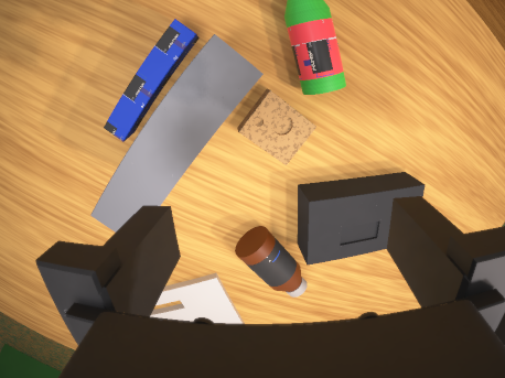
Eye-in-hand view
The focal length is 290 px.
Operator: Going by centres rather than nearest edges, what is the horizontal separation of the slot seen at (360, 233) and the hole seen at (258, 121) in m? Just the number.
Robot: 0.174
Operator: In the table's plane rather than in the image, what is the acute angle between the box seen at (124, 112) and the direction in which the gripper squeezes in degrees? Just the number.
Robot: 49
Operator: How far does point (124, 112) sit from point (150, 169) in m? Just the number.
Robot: 0.094
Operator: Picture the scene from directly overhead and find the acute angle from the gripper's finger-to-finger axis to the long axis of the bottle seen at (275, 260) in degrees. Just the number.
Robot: 58
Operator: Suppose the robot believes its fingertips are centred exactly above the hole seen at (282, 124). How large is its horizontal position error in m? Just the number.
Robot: 0.040
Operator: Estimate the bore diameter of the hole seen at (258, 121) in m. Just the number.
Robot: 0.010
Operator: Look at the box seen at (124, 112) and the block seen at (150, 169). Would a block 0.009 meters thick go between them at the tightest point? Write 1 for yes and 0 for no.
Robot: 1
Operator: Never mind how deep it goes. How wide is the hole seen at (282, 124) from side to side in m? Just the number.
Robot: 0.021
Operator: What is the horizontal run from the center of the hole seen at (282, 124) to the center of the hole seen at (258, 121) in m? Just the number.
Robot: 0.024
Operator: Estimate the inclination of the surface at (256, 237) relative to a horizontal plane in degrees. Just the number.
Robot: 90
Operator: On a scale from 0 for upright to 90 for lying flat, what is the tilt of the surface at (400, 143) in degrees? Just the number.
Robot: 90
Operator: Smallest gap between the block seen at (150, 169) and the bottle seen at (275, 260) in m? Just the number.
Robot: 0.116
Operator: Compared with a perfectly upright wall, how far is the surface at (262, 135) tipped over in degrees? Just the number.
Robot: 90
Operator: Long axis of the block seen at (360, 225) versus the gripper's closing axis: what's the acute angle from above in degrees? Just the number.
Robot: 1
